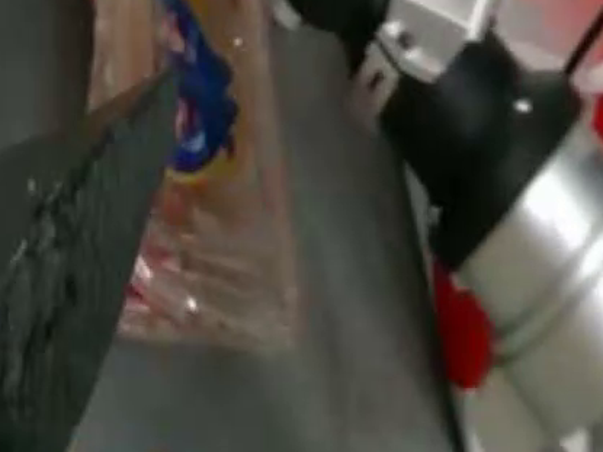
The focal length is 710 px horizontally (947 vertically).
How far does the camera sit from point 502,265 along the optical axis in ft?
0.688

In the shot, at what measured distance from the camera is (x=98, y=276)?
0.103m

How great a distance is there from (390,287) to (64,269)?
32.7 centimetres

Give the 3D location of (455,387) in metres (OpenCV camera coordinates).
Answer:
(0.094, 0.072, 0.427)

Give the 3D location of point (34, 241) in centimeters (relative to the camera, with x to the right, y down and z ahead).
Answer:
(-3.1, 0.1, 8.7)

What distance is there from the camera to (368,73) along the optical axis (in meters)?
0.222

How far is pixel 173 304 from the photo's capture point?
0.238 metres

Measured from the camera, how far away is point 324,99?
1.400ft

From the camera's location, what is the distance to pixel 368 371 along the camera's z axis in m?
0.351

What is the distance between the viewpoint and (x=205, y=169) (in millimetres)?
263

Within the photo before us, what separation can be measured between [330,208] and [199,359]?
144mm

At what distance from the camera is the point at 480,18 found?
0.692 feet

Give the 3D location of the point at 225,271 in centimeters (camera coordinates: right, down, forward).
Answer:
(-2.6, 1.1, 26.3)

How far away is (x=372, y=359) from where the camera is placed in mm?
359
